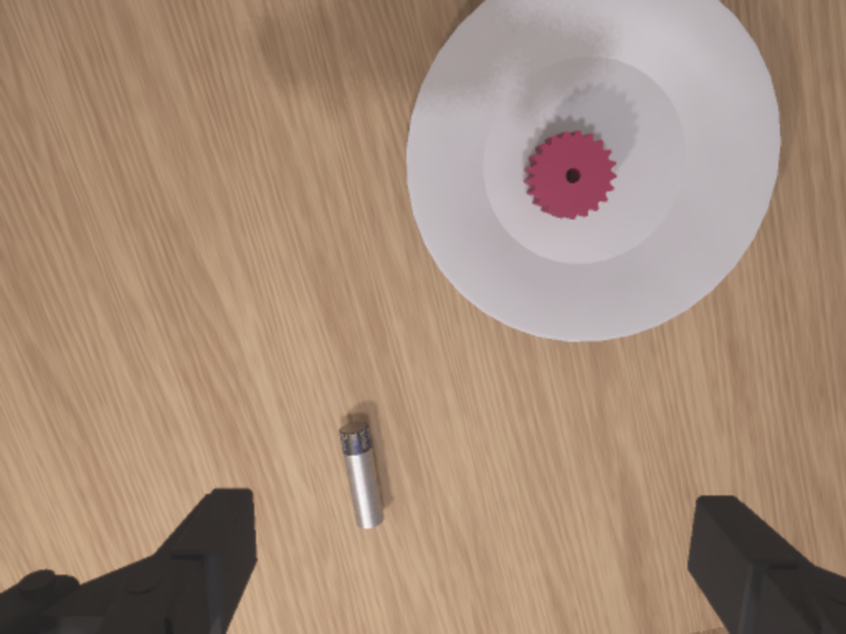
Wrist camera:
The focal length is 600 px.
Distance of the point at (256, 301) from the gripper fingertips? Answer: The point at (256, 301) is located 27.8 centimetres from the end effector's fingertips.
How much reach is still needed along the approach axis to get level with the battery at pixel (362, 474)? Answer: Moving straight along its axis, the tool tip reaches the level of the battery at pixel (362, 474) after 23.2 centimetres.
Relative move from jaws to the plate at pixel (660, 131)? Answer: The displacement from the fingertips to the plate at pixel (660, 131) in the end-effector frame is 12.1 centimetres to the right, 8.8 centimetres up and 24.7 centimetres forward.
